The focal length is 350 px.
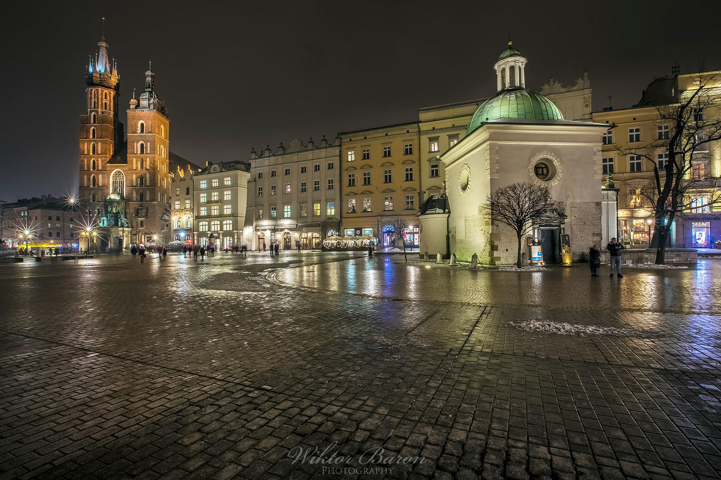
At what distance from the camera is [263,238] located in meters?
63.6

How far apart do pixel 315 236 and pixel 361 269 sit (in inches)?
1473

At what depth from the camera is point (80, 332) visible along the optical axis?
23.1 feet

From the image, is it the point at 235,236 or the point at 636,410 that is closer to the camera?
the point at 636,410

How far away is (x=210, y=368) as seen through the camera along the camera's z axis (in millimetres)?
5000

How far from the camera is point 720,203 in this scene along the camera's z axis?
39250 millimetres

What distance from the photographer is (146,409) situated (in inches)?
147

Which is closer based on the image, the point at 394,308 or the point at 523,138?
the point at 394,308

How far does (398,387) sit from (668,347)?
4829 millimetres

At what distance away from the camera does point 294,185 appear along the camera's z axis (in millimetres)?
60062

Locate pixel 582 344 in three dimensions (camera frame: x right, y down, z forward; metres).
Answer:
(3.77, 1.77, 5.98)

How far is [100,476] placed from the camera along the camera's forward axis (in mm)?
2627

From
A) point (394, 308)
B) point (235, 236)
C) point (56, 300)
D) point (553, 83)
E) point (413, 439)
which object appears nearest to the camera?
point (413, 439)

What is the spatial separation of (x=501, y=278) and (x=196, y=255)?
3373cm

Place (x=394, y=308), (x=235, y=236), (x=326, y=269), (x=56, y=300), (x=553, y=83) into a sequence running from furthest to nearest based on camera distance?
(x=235, y=236) → (x=553, y=83) → (x=326, y=269) → (x=56, y=300) → (x=394, y=308)

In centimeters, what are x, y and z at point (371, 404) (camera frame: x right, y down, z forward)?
(12, 178, 379)

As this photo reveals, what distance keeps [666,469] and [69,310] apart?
12186 mm

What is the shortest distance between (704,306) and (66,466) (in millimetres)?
12704

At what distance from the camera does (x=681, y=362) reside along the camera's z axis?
5.07m

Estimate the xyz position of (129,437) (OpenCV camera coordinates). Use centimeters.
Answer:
(-210, 180, 320)

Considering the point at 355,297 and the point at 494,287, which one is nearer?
the point at 355,297

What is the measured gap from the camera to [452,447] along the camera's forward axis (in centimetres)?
299

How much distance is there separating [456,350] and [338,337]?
2.15 meters
